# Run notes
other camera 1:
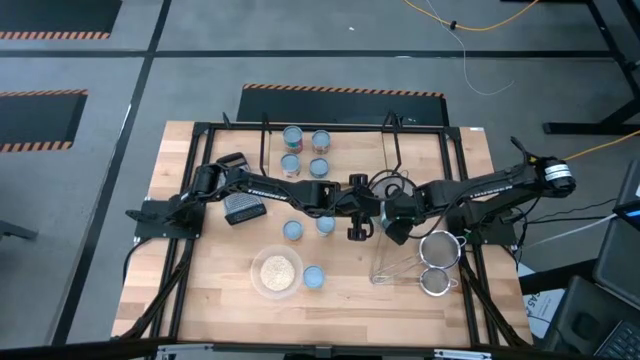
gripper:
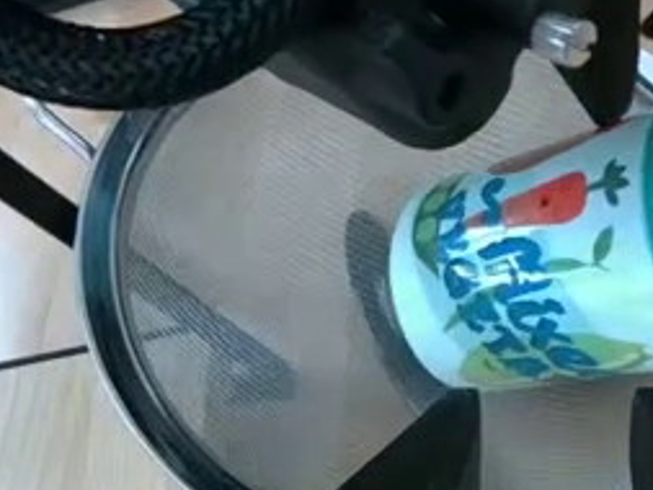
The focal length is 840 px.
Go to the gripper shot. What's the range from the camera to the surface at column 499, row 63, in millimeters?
Around 104 mm
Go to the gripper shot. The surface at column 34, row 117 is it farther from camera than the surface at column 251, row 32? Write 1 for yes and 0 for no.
1
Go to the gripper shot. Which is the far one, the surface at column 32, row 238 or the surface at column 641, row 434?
The surface at column 32, row 238
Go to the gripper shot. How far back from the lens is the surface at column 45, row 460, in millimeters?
Around 268 mm
